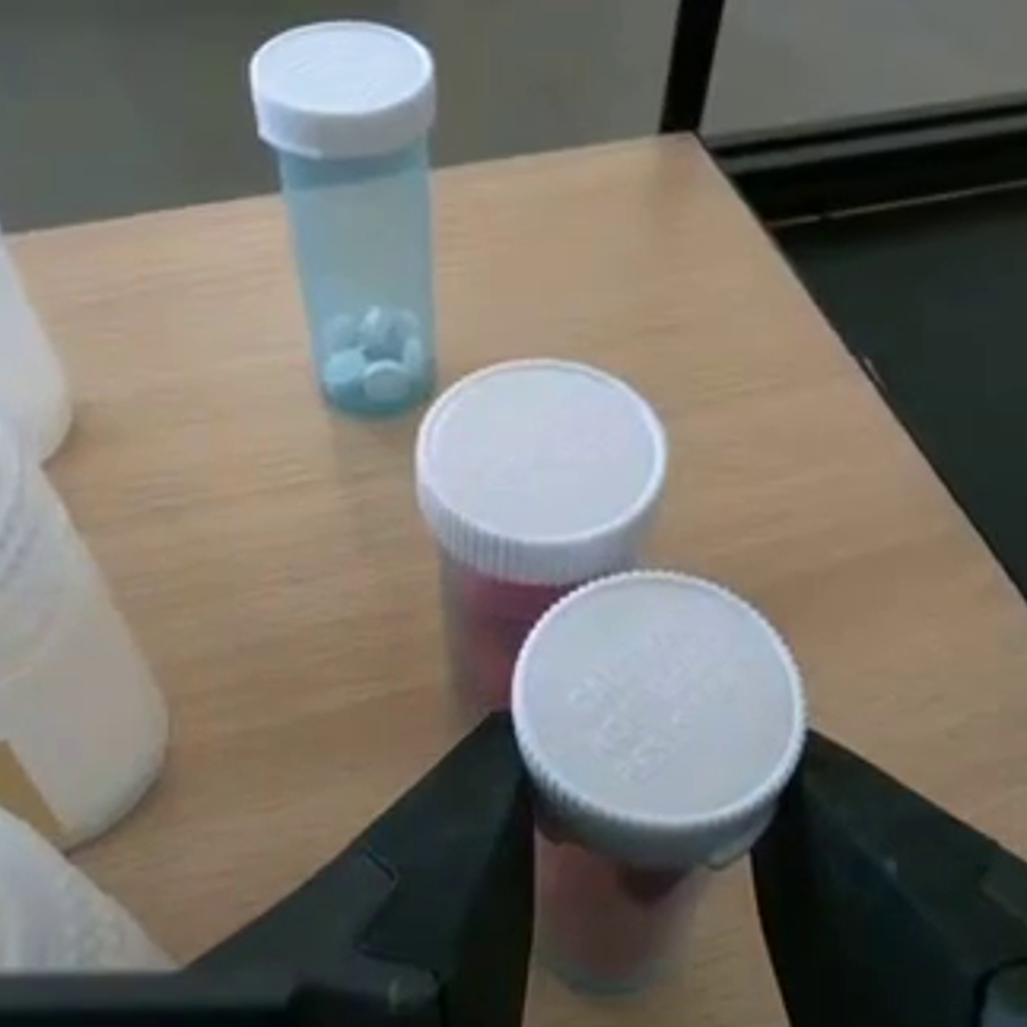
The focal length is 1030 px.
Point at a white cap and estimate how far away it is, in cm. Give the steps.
Pixel: (656, 682)
Edge pixels: (658, 573), (658, 866)
Span in pixels = 866 − 573 = 293 px
Real span ≈ 2.7 cm
Distance from the camera = focal length × real span / span in pixels = 1030 × 2.7 / 293 = 9.5 cm
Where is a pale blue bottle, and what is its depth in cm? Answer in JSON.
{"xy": [338, 74], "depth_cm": 14.7}
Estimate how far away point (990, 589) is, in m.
0.177
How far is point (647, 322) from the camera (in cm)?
21.1
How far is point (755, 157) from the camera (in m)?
0.294
